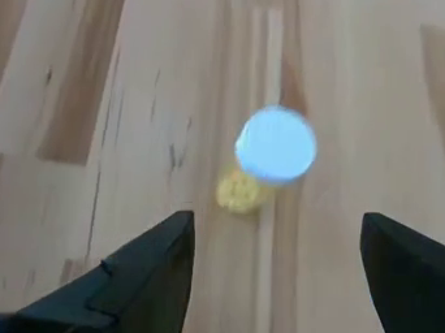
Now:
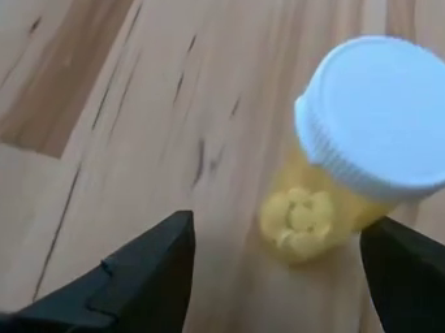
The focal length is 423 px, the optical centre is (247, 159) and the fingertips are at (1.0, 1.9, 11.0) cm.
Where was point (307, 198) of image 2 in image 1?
[243, 178]
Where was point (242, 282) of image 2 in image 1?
[207, 231]
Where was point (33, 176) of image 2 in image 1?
[70, 181]
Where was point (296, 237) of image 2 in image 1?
[238, 201]
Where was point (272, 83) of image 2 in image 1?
[212, 103]
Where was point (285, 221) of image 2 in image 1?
[231, 193]
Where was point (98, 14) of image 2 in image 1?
[90, 65]
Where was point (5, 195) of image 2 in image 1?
[56, 195]
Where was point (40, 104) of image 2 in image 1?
[65, 132]
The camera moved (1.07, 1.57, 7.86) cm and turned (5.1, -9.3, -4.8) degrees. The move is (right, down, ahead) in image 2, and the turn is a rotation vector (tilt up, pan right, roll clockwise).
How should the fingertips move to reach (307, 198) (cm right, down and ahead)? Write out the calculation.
Match in image 1: (243, 178)
Lens distortion: small, but the parallax is too slight for a reliable depth
Depth by eye ≈ 8.4 cm
Right of the camera = (x − centre x) × depth ÷ focal length = (307 − 247) × 8.4 ÷ 423 = 1.2 cm
Down from the camera = (y − centre y) × depth ÷ focal length = (198 − 159) × 8.4 ÷ 423 = 0.8 cm
From the fingertips = (right, down, depth) − fingertips = (1.2, 0.8, 8.4) − (1.0, 1.9, 11.0) = (0.2, -1.1, -2.6) cm
Between the fingers? no
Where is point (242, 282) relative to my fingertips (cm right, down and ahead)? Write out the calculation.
Match in image 1: (207, 231)
Lens distortion: small
With the camera's turn undone = (207, 231) rotated by (-5.1, 9.3, 4.8) degrees = (268, 269)
Parallax in x = 268 − 242 = 26 px
Pixels from centre = 268 − 247 = 21 px
Depth = (focal length × move right − pixels from centre × move ahead) ÷ parallax = (423 × 1.07 − 21 × 7.86) ÷ 26 = (452.61 − 165.06) ÷ 26 = 287.55 ÷ 26 = 11.1 cm
Right of the camera = (x − centre x) × depth ÷ focal length = (242 − 247) × 11.1 ÷ 423 = -0.1 cm
Down from the camera = (y − centre y) × depth ÷ focal length = (282 − 159) × 11.1 ÷ 423 = 3.2 cm
From the fingertips = (right, down, depth) − fingertips = (-0.1, 3.2, 11.1) − (1.0, 1.9, 11.0) = (-1.1, 1.3, 0.1) cm
Between the fingers? maybe
